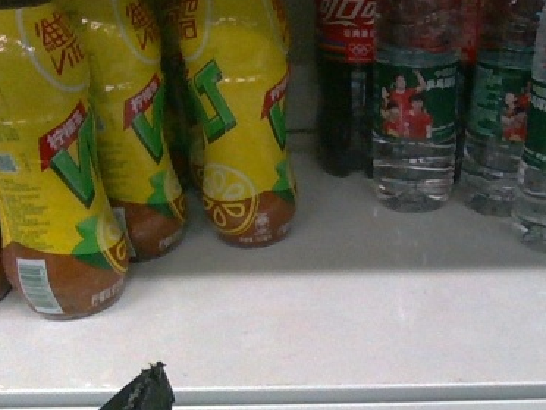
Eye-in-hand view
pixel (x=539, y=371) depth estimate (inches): 11.3
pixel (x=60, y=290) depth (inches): 13.5
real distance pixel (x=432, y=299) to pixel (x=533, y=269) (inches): 3.1
